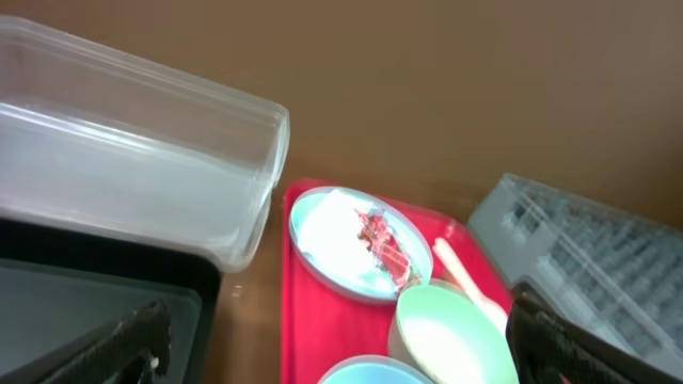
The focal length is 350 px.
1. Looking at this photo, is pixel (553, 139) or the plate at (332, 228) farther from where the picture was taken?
pixel (553, 139)
